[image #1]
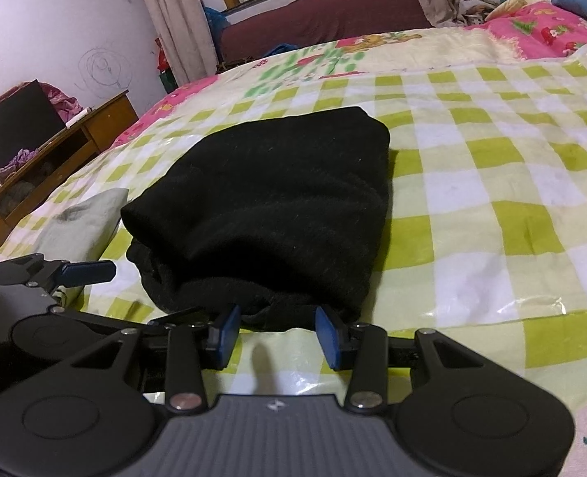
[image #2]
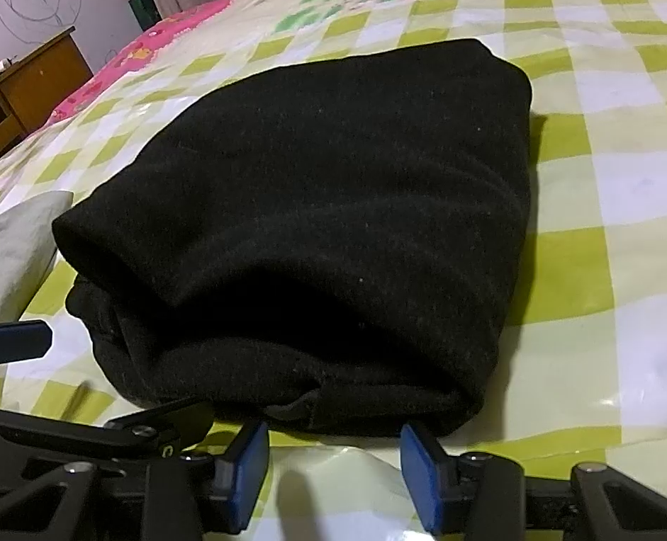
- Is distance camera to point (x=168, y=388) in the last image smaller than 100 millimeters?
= no
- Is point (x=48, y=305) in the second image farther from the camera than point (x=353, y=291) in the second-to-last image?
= yes
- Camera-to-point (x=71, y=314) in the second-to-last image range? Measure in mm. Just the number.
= 128
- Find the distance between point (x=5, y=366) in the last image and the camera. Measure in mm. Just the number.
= 313
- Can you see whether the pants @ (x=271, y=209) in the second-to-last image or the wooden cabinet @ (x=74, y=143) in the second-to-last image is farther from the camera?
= wooden cabinet
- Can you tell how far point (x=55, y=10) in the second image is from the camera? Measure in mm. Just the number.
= 1954
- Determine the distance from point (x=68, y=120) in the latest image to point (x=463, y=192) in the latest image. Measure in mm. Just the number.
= 973
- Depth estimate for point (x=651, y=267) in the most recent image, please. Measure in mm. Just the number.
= 193
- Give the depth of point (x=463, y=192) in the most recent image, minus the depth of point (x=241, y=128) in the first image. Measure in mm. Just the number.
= -105
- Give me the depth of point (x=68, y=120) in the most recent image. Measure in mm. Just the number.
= 950
